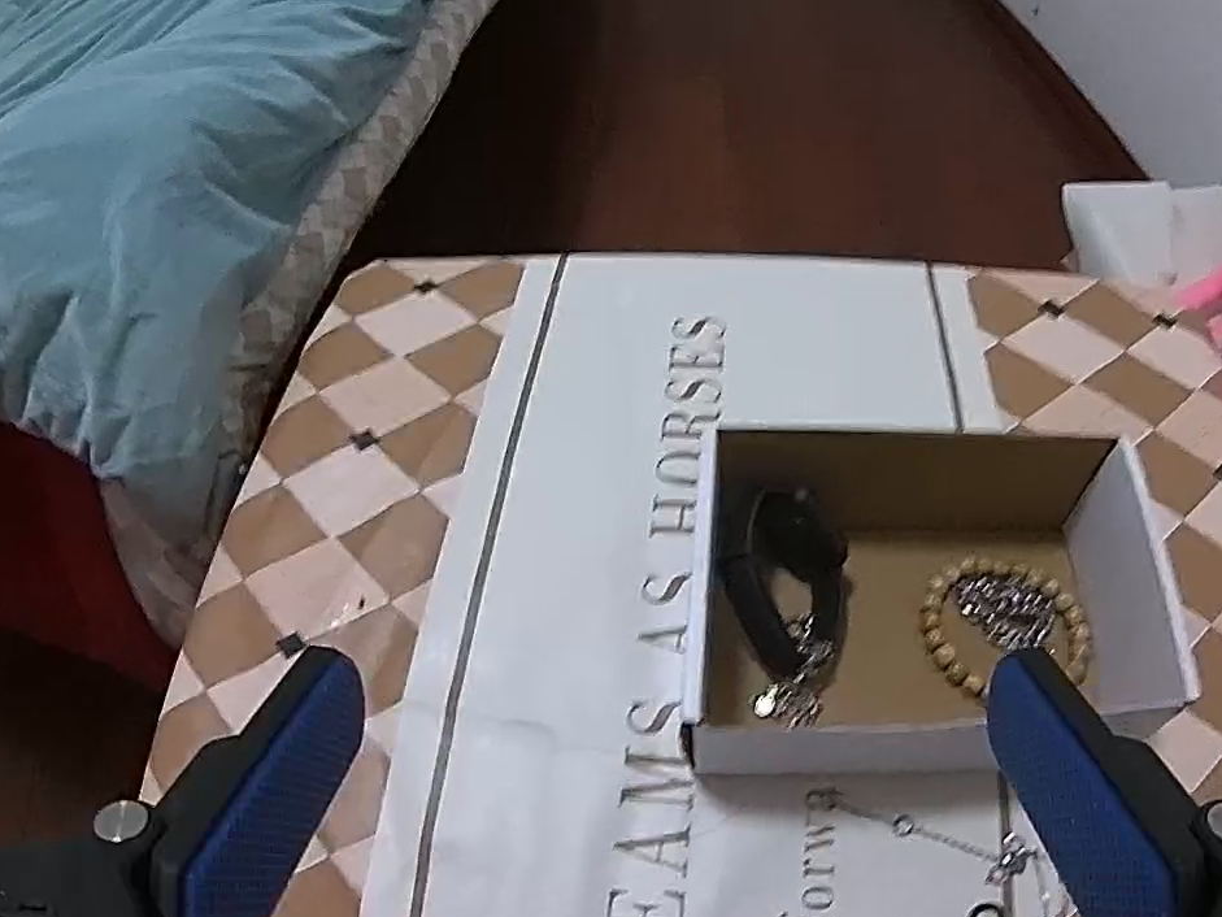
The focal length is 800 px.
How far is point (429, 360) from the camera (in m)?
0.436
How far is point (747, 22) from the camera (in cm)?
175.2
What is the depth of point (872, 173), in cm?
130.8
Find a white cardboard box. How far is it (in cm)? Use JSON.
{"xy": [920, 502], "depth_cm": 33.4}
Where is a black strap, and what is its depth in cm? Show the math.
Position in the image: (768, 530)
Edge pixels: (783, 491), (783, 681)
Span in pixels = 681 − 491 = 190 px
True span ≈ 7.7 cm
Depth = focal length × true span / span in pixels = 800 × 7.7 / 190 = 32.4 cm
